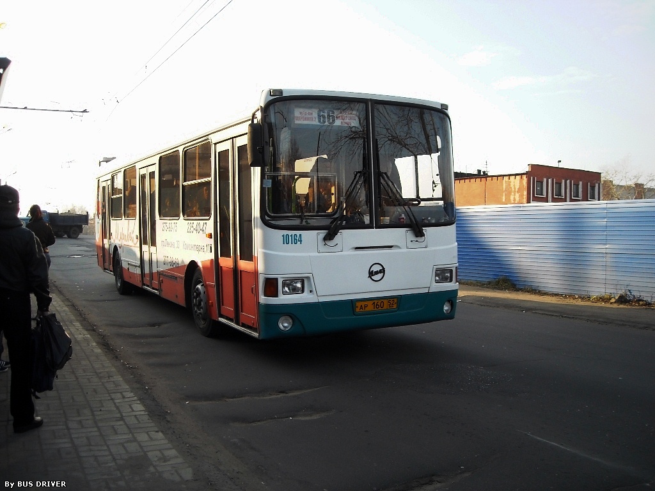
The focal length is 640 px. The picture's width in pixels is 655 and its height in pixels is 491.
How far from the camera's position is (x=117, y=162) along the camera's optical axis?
47.2 ft

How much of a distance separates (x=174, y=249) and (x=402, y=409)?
18.5 feet

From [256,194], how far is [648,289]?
10.1 meters

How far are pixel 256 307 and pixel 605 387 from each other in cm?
378

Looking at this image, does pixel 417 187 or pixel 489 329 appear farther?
pixel 489 329

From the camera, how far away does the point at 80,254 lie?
30.7 m

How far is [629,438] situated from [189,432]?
3.54m

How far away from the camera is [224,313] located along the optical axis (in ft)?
27.1

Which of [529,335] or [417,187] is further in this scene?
[529,335]

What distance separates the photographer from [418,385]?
6621 millimetres

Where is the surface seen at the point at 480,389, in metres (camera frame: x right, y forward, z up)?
(1.54, 6.44, -1.46)

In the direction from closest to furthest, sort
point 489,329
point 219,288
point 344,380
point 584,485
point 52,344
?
point 584,485 < point 52,344 < point 344,380 < point 219,288 < point 489,329

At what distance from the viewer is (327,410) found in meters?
5.82

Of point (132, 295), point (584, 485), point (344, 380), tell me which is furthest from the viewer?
point (132, 295)

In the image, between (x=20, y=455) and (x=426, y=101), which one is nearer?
(x=20, y=455)

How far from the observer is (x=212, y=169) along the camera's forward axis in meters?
8.61

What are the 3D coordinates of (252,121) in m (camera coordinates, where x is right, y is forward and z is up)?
(-0.84, 7.14, 1.39)

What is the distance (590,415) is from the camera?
5.64 meters

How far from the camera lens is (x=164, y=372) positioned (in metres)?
7.35

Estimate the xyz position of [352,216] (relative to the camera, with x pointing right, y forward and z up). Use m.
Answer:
(0.29, 7.25, 0.33)

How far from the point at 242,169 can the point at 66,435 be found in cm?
377

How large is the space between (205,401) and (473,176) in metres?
52.8

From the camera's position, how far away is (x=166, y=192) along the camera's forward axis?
1068cm
